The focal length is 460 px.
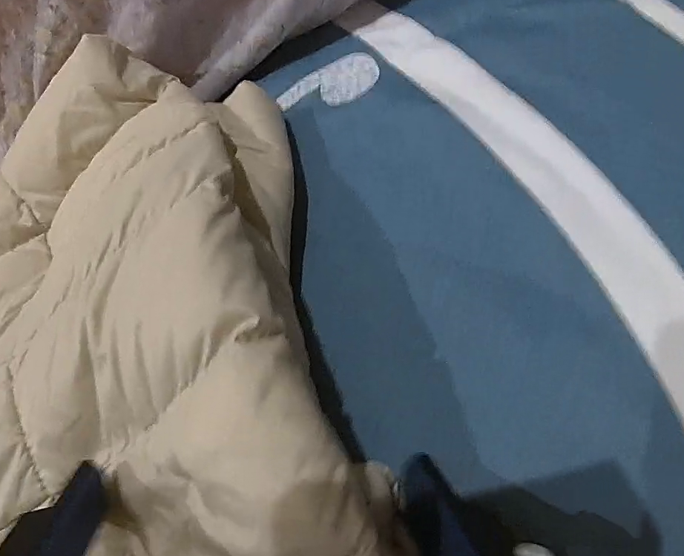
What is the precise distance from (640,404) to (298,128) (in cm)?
17.1

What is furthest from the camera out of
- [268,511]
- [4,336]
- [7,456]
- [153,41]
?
[153,41]

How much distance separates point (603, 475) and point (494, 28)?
0.619 ft

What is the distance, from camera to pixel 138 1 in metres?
0.180

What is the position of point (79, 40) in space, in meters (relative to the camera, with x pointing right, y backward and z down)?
(-0.126, -0.185, -0.130)

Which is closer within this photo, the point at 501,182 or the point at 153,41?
the point at 501,182

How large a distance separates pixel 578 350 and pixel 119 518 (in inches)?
5.25

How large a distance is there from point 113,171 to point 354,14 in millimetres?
162

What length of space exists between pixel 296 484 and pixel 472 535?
0.125 feet

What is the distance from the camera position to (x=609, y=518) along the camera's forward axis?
9.2cm

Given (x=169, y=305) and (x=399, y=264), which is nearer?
(x=169, y=305)

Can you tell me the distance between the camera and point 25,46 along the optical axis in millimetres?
177

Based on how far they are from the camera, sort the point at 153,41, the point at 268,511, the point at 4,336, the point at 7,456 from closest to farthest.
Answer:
the point at 268,511 < the point at 7,456 < the point at 4,336 < the point at 153,41

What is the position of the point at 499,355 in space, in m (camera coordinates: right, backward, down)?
(0.046, -0.124, 0.021)

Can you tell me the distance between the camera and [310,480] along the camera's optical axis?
8.8cm

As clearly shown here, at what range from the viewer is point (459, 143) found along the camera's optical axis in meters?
0.163

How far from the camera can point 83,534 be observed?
75 millimetres

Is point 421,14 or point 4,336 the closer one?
point 4,336

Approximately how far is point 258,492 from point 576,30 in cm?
22.4

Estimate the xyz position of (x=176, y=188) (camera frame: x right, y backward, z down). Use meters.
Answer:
(-0.050, -0.135, -0.029)

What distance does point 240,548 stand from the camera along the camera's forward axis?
8.4 centimetres

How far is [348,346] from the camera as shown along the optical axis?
0.142m

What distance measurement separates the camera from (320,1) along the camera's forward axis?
206 millimetres
